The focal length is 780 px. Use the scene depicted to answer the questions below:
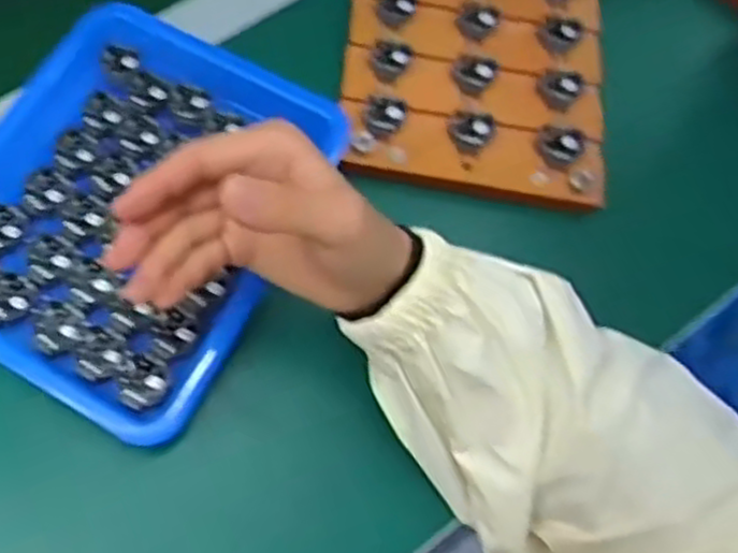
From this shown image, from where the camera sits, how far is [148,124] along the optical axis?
430 mm

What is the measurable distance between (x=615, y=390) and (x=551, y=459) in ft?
0.138

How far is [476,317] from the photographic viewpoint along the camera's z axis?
1.164 feet

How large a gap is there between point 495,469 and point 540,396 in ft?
0.129

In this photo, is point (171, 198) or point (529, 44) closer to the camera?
point (171, 198)

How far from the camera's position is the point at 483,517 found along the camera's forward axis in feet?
1.262

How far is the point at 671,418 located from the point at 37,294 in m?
0.302

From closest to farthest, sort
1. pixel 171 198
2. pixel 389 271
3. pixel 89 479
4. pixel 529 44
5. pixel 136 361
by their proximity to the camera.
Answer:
pixel 171 198 → pixel 389 271 → pixel 136 361 → pixel 89 479 → pixel 529 44

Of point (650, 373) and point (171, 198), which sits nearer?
point (171, 198)

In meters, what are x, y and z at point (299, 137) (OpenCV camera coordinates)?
(-0.030, -0.059, 0.326)

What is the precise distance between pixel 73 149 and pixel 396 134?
187 millimetres

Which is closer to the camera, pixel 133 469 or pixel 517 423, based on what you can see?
pixel 517 423

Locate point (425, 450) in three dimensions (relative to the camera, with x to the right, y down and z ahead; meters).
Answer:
(0.024, 0.081, 0.389)

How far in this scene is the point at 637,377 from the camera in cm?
38.7

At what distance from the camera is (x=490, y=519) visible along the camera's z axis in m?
0.383

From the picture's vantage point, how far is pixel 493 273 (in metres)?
0.366

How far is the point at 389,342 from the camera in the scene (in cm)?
35.5

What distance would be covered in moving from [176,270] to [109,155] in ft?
0.434

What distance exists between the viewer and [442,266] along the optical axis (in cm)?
35.3

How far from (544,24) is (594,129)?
0.076 metres

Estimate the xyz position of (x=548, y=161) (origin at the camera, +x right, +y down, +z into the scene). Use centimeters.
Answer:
(9.8, -6.7, 47.1)

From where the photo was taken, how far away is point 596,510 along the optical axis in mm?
377

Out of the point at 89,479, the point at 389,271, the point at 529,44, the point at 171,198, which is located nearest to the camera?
the point at 171,198
